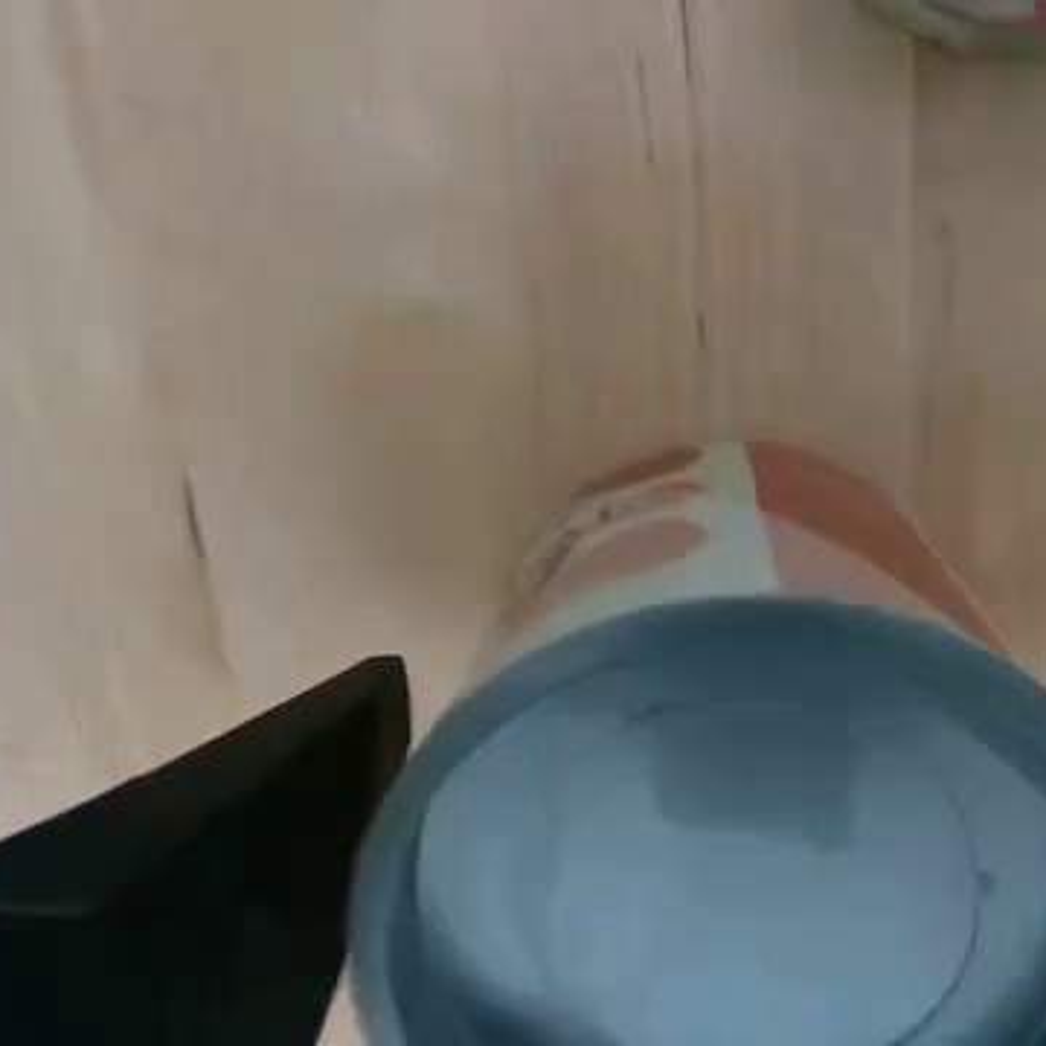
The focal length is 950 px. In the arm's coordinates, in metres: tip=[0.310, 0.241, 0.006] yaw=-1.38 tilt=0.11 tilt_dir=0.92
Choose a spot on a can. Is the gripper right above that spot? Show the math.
Can: at (762, 829)
Spot straight below the gripper: (747, 689)
Offset right in the picture ≈ 0.000 m
Offset up in the picture ≈ 0.006 m, after correcting for the viewing angle (in raw pixels, the point is below the landing spot)
Picture right, in the arm's axes = (cos(yaw), sin(yaw)) = (cos(-1.38), sin(-1.38)) = (0.190, -0.982)
Picture up, in the arm's axes = (-sin(yaw), cos(yaw)) = (0.982, 0.190)
Move = offset right × picture right + offset up × picture up = 0.000 × (0.190, -0.982) + 0.006 × (0.982, 0.190) = (0.006, 0.001) m
Target = tip + move = (0.310, 0.241) + (0.006, 0.001) = (0.316, 0.242) m
Distance to move = √(0.006² + 0.001²) = 0.006 m
Lined up (within 0.02 m)? 0.006 < 0.02, so yes
